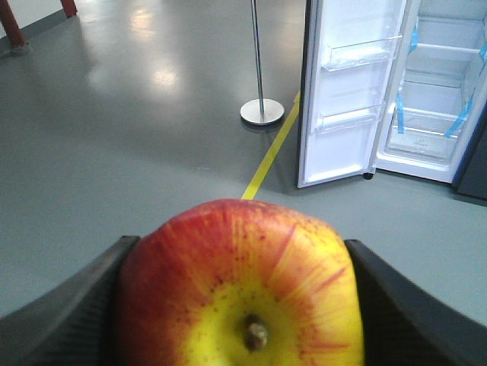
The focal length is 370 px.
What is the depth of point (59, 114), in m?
2.497
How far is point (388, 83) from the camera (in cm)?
148.4
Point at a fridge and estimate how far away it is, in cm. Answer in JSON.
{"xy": [394, 76], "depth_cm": 149.2}
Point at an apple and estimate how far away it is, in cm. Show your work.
Position in the image: (240, 282)
Opposite edges: (117, 282), (354, 282)
Span in the image = 354 - 117 = 237 px
Actual span ≈ 6.0 cm
Depth = focal length * actual span / span in the image = 370 * 6.0 / 237 = 9.4 cm
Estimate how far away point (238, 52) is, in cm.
308.5
